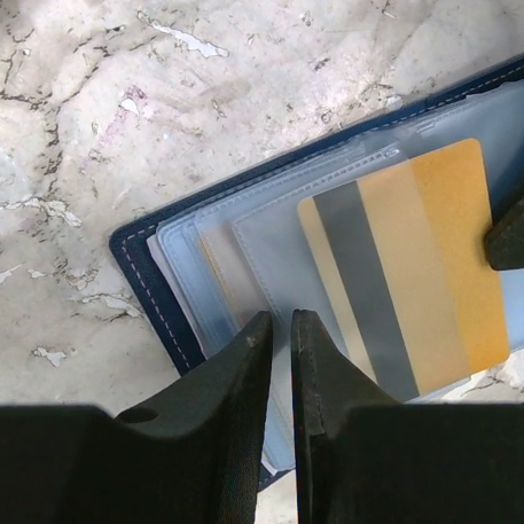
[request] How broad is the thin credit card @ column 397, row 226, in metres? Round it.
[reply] About 0.05m
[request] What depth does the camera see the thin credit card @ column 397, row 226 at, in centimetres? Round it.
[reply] About 15cm
